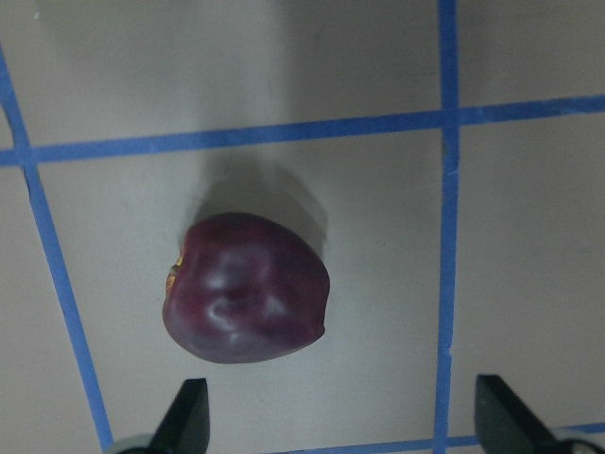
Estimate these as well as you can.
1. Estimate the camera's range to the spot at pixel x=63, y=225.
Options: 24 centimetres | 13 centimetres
24 centimetres
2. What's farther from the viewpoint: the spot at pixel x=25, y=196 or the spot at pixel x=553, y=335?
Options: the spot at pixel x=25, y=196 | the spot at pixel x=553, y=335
the spot at pixel x=553, y=335
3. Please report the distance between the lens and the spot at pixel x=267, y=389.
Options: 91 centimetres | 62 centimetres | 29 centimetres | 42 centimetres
29 centimetres
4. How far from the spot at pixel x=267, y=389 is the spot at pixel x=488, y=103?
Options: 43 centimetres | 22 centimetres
22 centimetres
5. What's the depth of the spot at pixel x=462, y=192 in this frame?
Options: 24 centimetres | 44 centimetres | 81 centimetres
24 centimetres
